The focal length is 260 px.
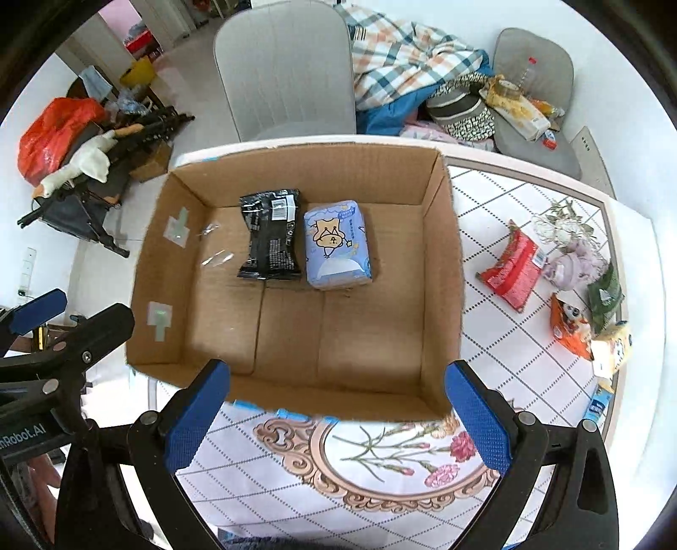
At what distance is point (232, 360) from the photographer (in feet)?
1.00

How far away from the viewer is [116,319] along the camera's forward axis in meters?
0.09

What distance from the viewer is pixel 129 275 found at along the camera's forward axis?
1.20 meters

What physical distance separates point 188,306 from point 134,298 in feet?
0.32

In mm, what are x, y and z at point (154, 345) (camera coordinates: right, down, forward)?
(-224, 72, 261)

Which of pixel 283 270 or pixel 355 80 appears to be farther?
pixel 355 80

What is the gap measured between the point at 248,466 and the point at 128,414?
0.827 ft

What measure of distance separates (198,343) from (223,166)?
23.1 cm

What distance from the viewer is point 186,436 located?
0.222 ft

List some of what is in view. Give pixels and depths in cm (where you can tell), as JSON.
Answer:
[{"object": "black snack pack", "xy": [271, 237], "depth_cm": 30.8}, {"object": "checked blanket", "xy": [402, 55]}, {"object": "green pack", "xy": [605, 296]}, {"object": "orange pack", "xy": [571, 326]}, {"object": "red pack", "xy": [512, 267], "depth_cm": 26.6}, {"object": "light blue tissue pack", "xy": [339, 246], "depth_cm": 28.6}]

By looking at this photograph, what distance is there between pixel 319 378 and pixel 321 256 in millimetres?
140

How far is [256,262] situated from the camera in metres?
0.30

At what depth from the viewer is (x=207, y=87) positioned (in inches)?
58.12

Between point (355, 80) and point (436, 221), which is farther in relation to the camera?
point (355, 80)

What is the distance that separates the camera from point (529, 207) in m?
0.30

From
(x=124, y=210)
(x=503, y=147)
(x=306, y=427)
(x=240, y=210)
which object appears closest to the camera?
(x=306, y=427)

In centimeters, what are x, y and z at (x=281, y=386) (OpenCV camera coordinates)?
(-6.1, 11.1, 27.3)

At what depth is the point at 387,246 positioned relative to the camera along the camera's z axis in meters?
0.31
